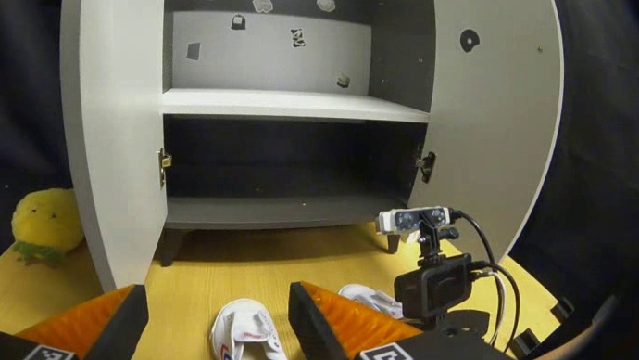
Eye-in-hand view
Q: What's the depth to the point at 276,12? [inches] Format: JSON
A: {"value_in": 23.0}
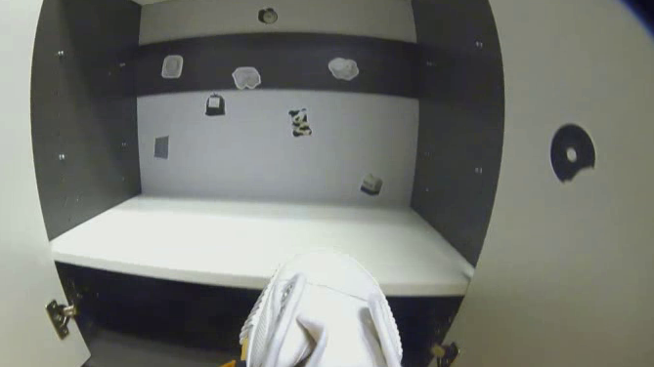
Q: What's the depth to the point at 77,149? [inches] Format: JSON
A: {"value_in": 12.8}
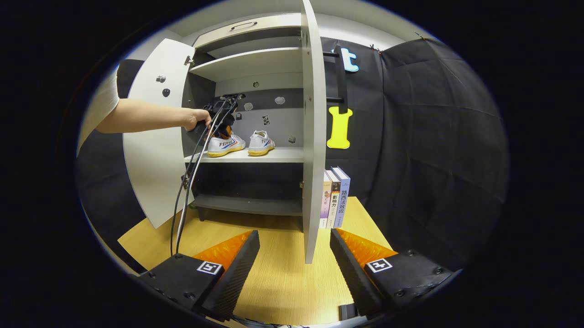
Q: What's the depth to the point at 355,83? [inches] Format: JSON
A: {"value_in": 29.6}
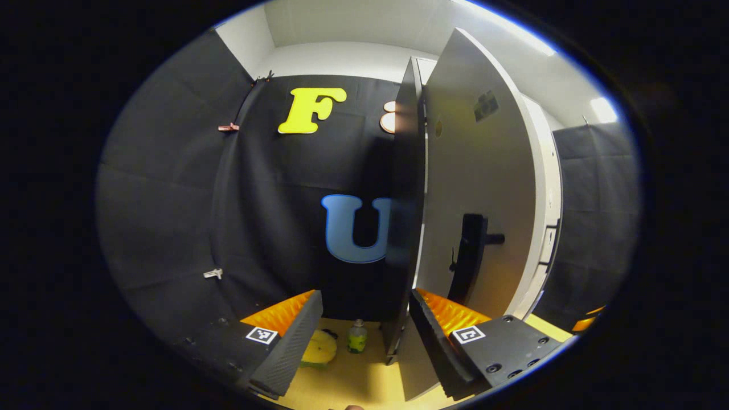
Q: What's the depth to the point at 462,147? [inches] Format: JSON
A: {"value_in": 8.8}
